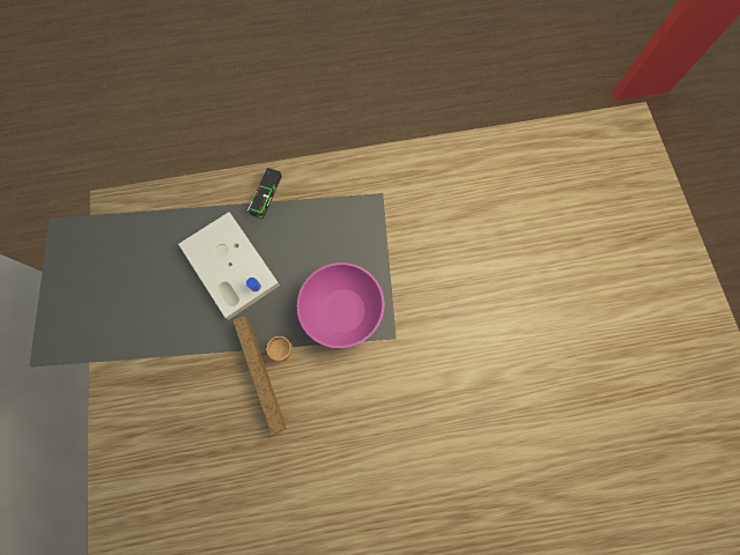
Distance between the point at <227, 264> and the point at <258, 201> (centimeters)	10.8 centimeters
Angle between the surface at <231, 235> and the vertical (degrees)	90 degrees
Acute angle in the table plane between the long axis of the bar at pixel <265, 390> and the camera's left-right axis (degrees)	67 degrees
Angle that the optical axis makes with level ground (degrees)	73 degrees
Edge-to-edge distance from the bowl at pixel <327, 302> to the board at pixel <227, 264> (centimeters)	5.0 centimeters
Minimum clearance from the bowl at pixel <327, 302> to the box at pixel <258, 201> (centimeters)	13.7 centimeters
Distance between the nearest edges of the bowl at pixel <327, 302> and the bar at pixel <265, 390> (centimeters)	7.4 centimeters
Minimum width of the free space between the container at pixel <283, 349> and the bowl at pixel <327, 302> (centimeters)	3.4 centimeters
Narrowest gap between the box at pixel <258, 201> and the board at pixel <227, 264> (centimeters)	2.4 centimeters
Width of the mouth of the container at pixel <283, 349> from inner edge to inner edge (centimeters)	3.1 centimeters
